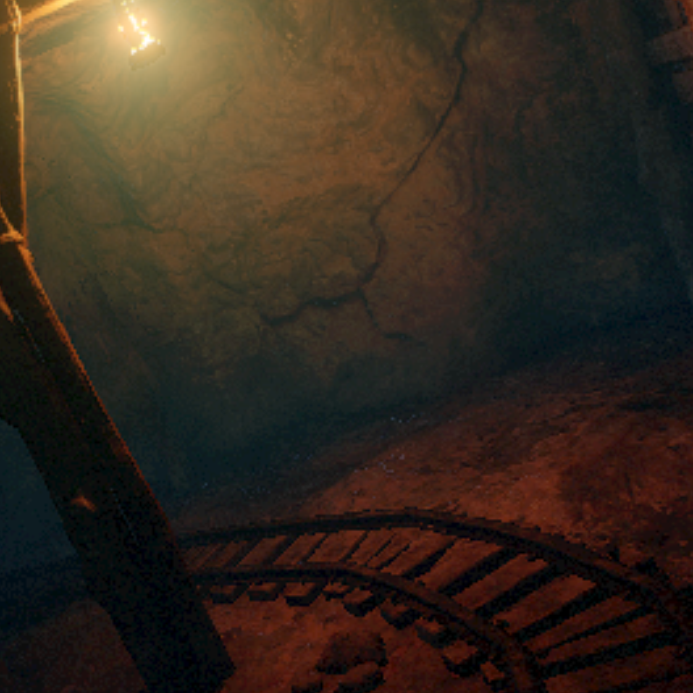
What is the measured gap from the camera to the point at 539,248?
9.26 meters

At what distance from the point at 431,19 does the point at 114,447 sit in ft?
19.1

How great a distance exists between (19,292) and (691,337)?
5938 mm

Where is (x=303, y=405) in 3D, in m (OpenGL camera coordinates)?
(-0.57, -0.73, -10.16)

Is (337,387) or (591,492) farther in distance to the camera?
(337,387)

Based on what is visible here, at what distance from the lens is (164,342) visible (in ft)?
31.3

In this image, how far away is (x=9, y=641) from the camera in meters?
6.73

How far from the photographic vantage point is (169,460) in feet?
31.4

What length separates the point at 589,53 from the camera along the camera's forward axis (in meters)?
8.74

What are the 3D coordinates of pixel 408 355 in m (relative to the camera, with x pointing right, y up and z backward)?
(0.58, -0.14, -9.34)

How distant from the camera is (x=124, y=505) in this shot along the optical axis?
477 cm

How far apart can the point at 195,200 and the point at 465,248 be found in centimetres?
287

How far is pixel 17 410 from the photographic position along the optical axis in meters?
4.52

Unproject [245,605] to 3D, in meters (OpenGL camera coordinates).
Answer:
(-0.75, -1.92, -6.05)

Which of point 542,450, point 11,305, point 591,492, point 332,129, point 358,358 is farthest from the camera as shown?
point 358,358

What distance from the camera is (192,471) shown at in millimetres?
9788

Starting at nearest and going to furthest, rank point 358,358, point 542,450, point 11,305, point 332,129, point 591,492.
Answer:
point 11,305 → point 591,492 → point 542,450 → point 332,129 → point 358,358

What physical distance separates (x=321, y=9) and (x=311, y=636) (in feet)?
19.2

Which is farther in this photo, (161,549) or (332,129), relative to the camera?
(332,129)

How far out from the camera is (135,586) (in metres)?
4.80

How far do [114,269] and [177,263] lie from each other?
791mm

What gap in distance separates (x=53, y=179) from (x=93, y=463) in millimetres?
4889

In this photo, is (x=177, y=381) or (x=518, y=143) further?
(x=177, y=381)
